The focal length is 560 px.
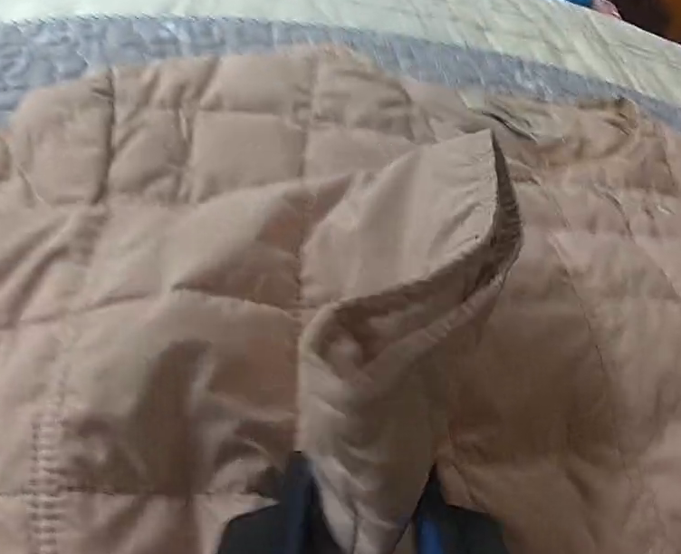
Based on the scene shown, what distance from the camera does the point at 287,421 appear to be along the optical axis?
0.142m

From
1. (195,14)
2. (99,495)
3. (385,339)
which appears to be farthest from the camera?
(195,14)

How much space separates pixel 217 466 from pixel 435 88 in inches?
8.74

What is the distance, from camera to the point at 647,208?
25.3cm

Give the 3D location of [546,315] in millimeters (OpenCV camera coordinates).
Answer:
(69, 12, 178)

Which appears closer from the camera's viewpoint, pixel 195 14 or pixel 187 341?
pixel 187 341

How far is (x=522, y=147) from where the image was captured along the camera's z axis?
264 mm

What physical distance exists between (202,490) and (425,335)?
0.078m

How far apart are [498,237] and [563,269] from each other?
4.34 inches

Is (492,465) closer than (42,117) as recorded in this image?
Yes

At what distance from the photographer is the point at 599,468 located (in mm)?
152

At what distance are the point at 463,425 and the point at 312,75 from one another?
6.84 inches

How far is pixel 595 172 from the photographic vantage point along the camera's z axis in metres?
0.265

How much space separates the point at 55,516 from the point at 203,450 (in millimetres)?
44

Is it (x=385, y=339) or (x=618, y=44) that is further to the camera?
(x=618, y=44)

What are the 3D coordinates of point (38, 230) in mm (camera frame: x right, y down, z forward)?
(-106, -18, 175)

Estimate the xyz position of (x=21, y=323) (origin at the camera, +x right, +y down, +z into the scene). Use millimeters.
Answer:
(-98, 12, 150)

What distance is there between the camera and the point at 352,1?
379mm

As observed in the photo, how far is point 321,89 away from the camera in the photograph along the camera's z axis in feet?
0.799

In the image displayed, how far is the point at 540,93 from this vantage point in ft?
1.086

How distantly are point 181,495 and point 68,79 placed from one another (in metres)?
0.241

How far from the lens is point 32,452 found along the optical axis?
0.415ft

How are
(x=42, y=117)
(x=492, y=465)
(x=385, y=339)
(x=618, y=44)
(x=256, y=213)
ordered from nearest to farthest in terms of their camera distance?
(x=385, y=339), (x=492, y=465), (x=256, y=213), (x=42, y=117), (x=618, y=44)
